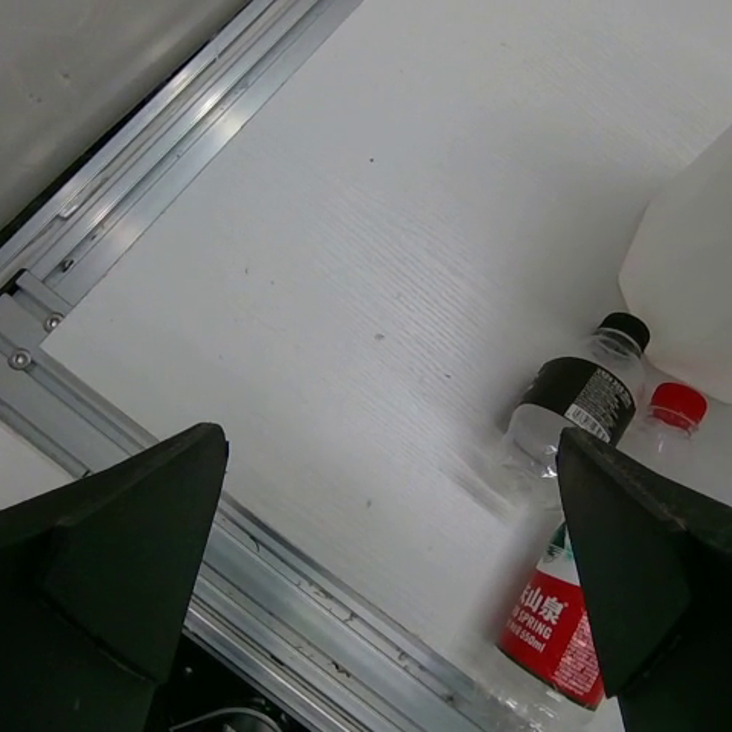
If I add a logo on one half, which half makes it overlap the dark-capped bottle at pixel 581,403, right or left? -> right
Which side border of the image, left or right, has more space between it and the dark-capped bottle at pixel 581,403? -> left
